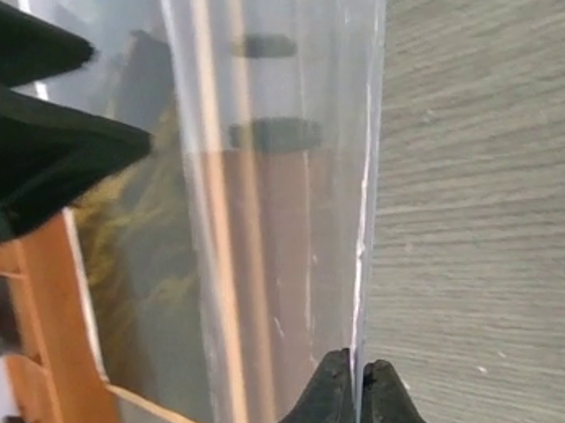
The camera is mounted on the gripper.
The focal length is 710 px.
* **estimated depth of point (533, 309):** 20.1 cm
* **distance point (424, 311) to point (533, 309):** 5.2 cm
* **distance from camera to point (142, 296):** 51.0 cm
* **deeper object, point (424, 311) vs point (328, 239):** Point (328, 239)
* **sensor-to-point (158, 217) distance:** 45.5 cm
